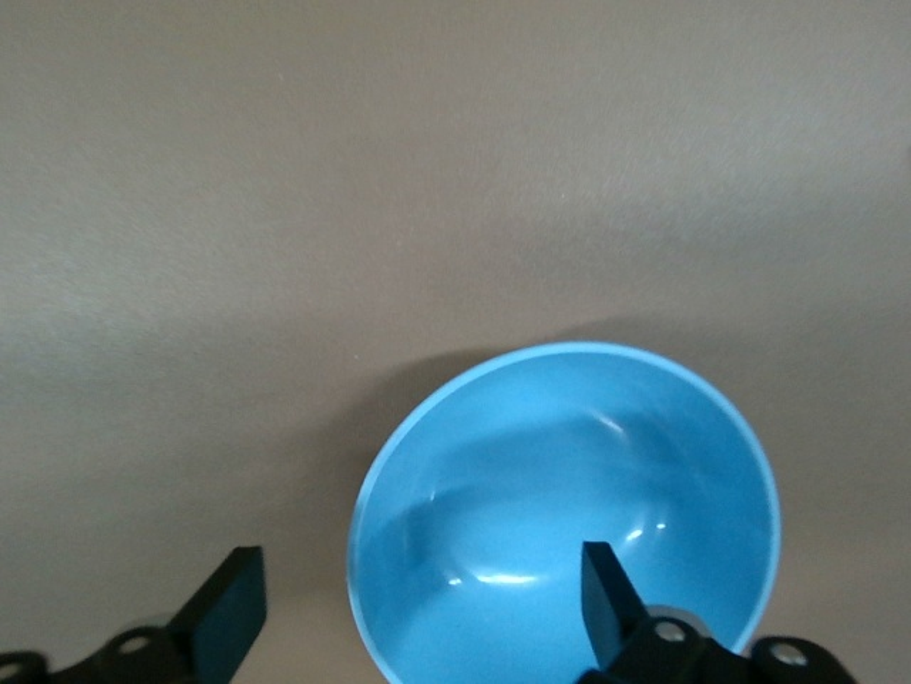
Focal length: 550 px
### Fingertips: closer than 0.2 m to the blue bowl located at (555, 448)? Write 1 for yes and 0 for no.
1

